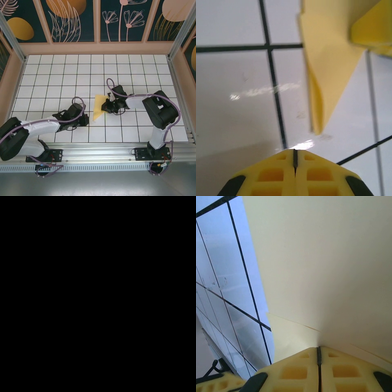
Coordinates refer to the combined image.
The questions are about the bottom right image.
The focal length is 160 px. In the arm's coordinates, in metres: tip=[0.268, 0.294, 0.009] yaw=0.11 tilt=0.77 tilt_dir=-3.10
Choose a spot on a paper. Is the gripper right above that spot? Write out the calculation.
Paper: pixel (349, 269)
Where the gripper would land: (322, 353)
Offset right in the image ≈ 0.016 m
Offset up in the image ≈ 0.054 m
Image right, in the arm's axes = (cos(yaw), sin(yaw)) = (cos(0.11), sin(0.11)) = (0.994, 0.110)
Image up, in the arm's axes = (-sin(yaw), cos(yaw)) = (-0.110, 0.994)
Move = offset right × image right + offset up × image up = 0.016 × (0.994, 0.110) + 0.054 × (-0.110, 0.994) = (0.010, 0.055) m
New position = tip + move = (0.268, 0.294) + (0.010, 0.055) = (0.278, 0.349) m
Length of the move = √(0.010² + 0.055²) = 0.056 m
Lined up (within 0.02 m)? 0.056 ≥ 0.02, so no
